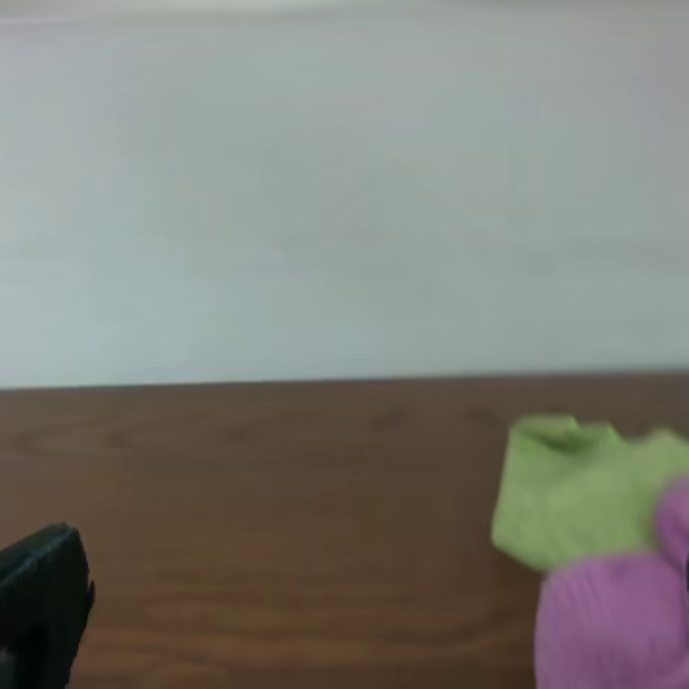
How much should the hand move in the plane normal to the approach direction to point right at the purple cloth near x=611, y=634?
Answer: 12.1 centimetres right and 20.3 centimetres down.
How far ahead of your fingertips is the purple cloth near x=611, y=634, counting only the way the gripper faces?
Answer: 16.0 centimetres.
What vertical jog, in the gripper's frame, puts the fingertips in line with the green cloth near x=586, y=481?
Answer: 19.3 centimetres down.
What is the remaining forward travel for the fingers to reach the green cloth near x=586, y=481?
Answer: 27.7 centimetres.
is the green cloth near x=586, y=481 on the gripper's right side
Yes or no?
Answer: Yes.
